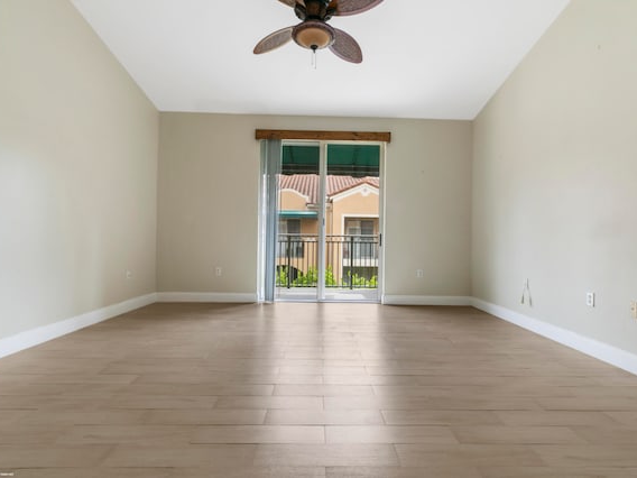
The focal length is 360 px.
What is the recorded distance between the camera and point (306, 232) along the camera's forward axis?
500 cm

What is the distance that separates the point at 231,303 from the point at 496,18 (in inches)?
163

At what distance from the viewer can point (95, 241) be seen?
3431mm

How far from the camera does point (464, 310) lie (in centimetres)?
435

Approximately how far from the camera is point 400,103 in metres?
4.42

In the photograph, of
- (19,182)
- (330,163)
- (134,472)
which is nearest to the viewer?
(134,472)

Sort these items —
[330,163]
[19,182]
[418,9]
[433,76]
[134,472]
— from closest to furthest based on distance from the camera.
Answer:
1. [134,472]
2. [19,182]
3. [418,9]
4. [433,76]
5. [330,163]

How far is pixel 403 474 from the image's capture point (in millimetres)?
1181

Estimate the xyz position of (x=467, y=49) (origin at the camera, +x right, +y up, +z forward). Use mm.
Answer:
(1488, 1890, 3534)

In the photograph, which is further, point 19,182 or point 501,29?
point 501,29

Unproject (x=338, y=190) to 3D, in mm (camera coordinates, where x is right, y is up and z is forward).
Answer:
(279, 685, 4995)

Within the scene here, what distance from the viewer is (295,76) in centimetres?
395

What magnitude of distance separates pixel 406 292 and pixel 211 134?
10.9 feet

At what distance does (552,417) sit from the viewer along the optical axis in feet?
5.18

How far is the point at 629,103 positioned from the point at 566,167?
0.68 meters

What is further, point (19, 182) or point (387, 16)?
point (387, 16)

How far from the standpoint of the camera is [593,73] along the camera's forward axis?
8.57 ft

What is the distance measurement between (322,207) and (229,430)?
12.1 feet

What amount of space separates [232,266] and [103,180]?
1.78 m

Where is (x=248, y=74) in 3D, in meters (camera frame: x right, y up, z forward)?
(-0.78, 1.82, 3.97)

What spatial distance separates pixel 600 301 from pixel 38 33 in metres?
4.54

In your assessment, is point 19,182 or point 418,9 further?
point 418,9

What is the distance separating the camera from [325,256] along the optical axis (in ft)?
16.6
